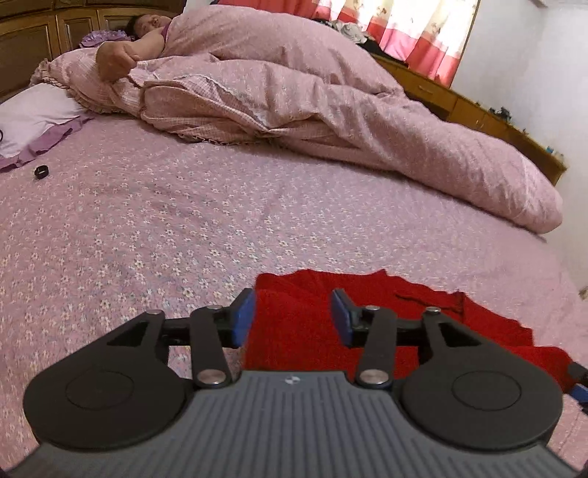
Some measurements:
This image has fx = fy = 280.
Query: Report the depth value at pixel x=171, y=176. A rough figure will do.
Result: 44 cm
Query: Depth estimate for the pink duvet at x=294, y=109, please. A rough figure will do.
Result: 55 cm
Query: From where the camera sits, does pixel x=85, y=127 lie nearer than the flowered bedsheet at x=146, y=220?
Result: no
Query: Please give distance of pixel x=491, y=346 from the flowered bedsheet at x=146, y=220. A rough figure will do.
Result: 39 cm
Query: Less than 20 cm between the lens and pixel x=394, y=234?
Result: no
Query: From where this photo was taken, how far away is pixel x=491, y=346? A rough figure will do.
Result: 6 cm
